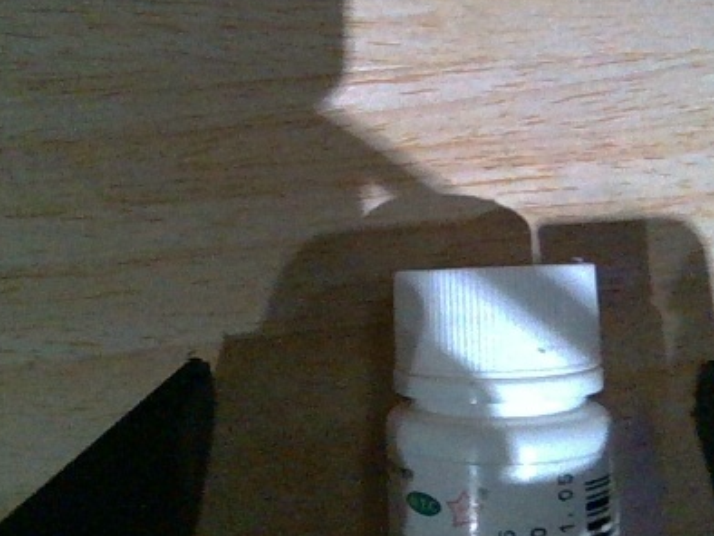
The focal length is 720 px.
gripper lateral delta to the medicine bottle seen at 501,493: Right: 0.4 cm.
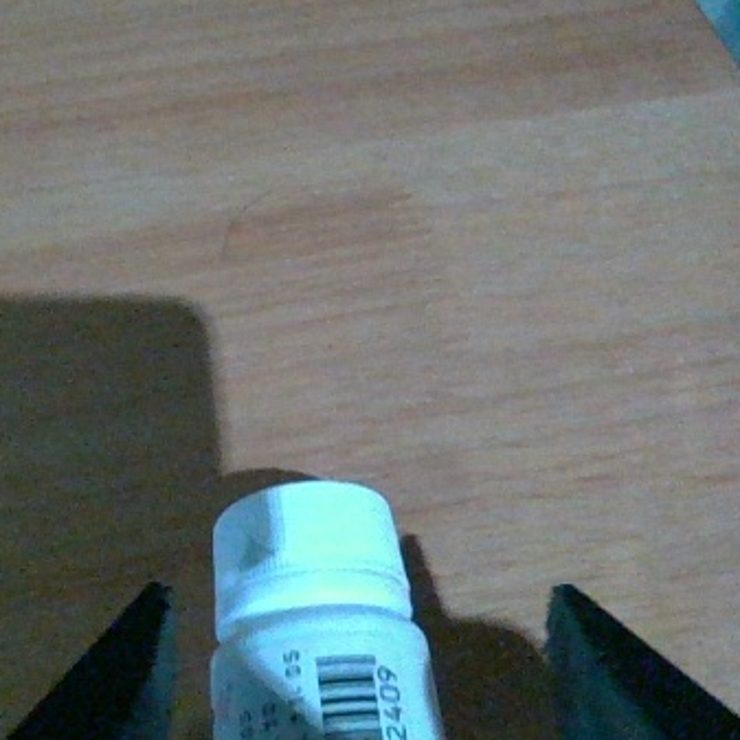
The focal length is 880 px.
gripper lateral delta to the medicine bottle seen at 317,727: Left: 0.4 cm.
